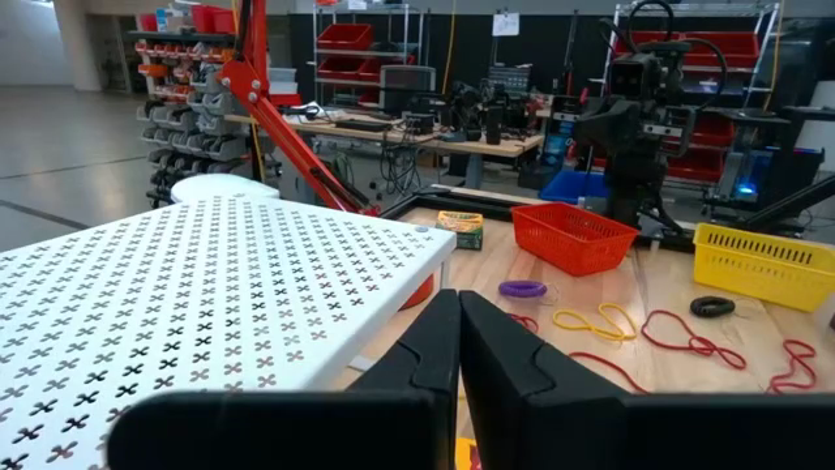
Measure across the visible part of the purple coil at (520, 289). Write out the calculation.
Physical span ≈ 5.8 cm
Edges: (499, 289), (547, 289)
Apparent span = 547 - 499 = 48 px
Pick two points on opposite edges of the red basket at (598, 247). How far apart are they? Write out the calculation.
Physical span ≈ 16.1 cm
Edges: (512, 219), (622, 258)
Apparent span = √((622 - 512)² + (258 - 219)²) = 117 px
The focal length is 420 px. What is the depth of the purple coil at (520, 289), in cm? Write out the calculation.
Distance from the camera = focal length · physical span / apparent span = 420 · 5.8 / 48 = 50.8 cm
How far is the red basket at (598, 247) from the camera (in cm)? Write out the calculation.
Distance from the camera = focal length · physical span / apparent span = 420 · 16.1 / 117 = 57.8 cm
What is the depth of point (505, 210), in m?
0.770
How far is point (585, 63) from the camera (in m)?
3.904
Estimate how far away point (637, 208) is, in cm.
68.0
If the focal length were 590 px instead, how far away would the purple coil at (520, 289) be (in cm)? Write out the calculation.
Distance from the camera = focal length · physical span / apparent span = 590 · 5.8 / 48 = 71.3 cm
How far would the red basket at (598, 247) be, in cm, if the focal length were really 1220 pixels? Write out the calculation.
Distance from the camera = focal length · physical span / apparent span = 1220 · 16.1 / 117 = 167.9 cm
